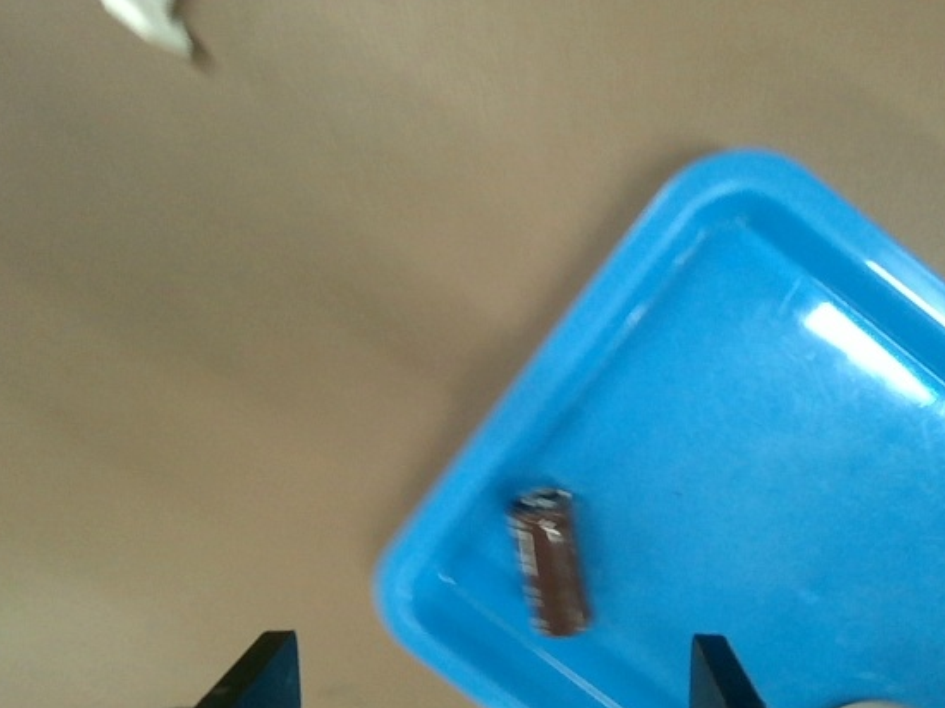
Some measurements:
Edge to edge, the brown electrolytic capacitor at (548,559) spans 1.0in.
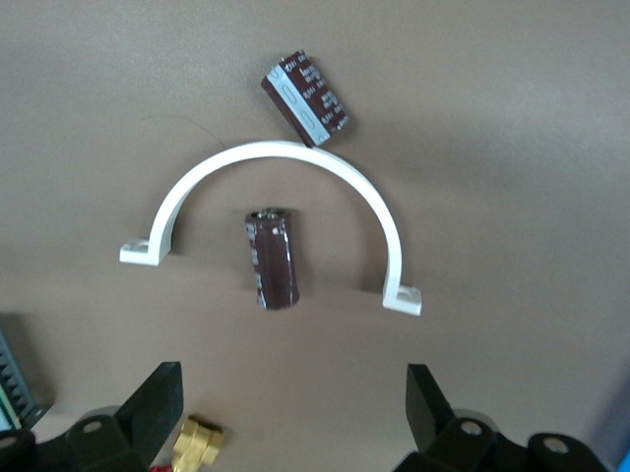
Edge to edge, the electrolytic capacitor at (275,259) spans 1.0in.
